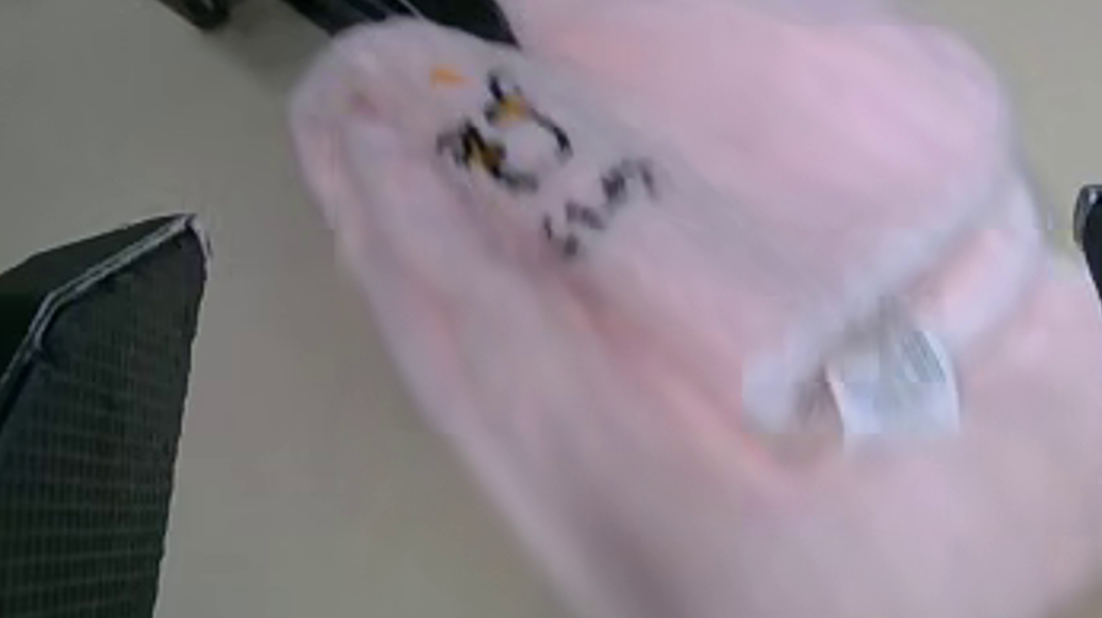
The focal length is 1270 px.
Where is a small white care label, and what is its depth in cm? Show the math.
Location: (896, 393)
Edge pixels: (879, 336), (909, 440)
Apparent size = √((909 − 879)² + (440 − 336)²) = 108 px
Actual size ≈ 2.0 cm
Depth = focal length × actual size ÷ apparent size = 1270 × 2.0 ÷ 108 = 23.5 cm
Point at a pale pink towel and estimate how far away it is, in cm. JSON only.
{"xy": [705, 265], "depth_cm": 23.9}
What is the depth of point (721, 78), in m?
0.310
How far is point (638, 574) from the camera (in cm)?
21.5
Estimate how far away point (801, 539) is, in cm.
21.7
